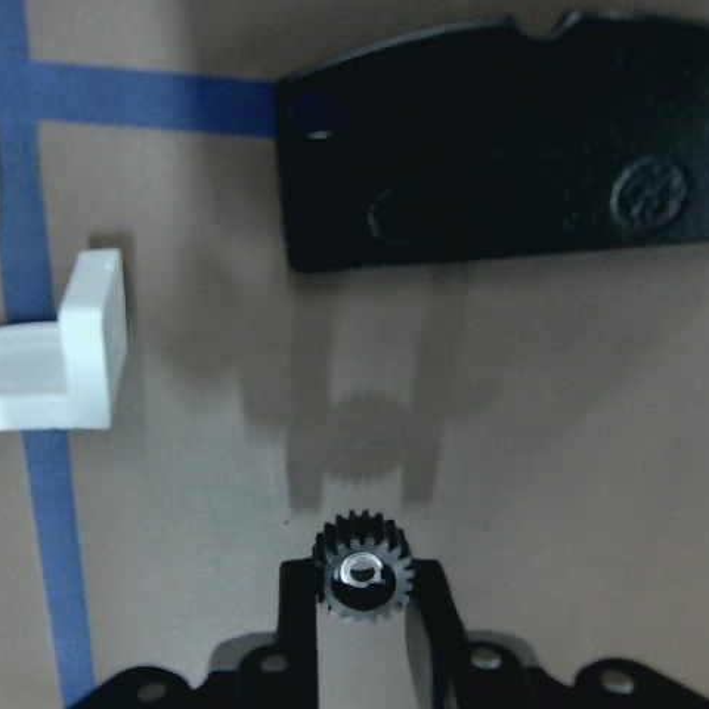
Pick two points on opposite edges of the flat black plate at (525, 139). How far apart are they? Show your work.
Actual span ≈ 3.8 cm
Edge pixels: (520, 33), (537, 255)
Span in the image = √((537 − 520)² + (255 − 33)²) = 223 px
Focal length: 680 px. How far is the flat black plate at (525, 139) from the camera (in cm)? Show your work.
Distance = focal length × actual span / span in the image = 680 × 3.8 / 223 = 11.6 cm
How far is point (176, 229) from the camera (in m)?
0.132
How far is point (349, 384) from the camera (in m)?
0.152
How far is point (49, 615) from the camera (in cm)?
18.2
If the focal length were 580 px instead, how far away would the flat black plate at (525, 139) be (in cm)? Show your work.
Distance = focal length × actual span / span in the image = 580 × 3.8 / 223 = 9.9 cm
